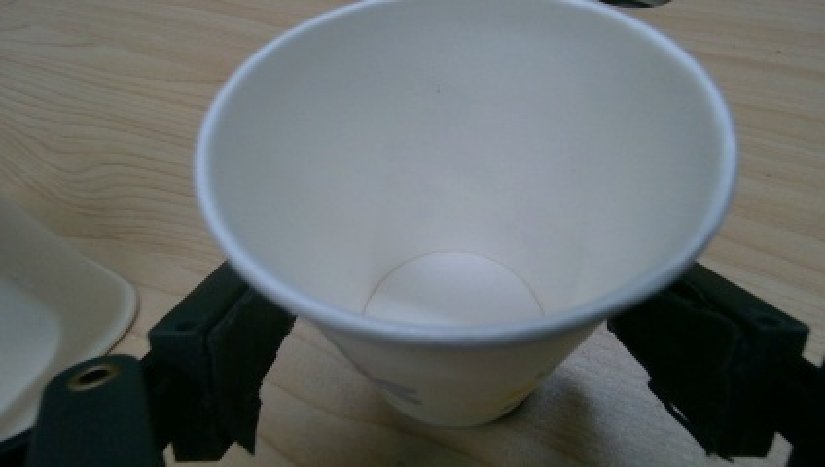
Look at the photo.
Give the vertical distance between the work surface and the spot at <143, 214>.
Its height is 0.000 metres.
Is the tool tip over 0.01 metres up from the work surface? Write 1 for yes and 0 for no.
1
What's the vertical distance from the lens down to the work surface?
The camera is at 0.119 metres.
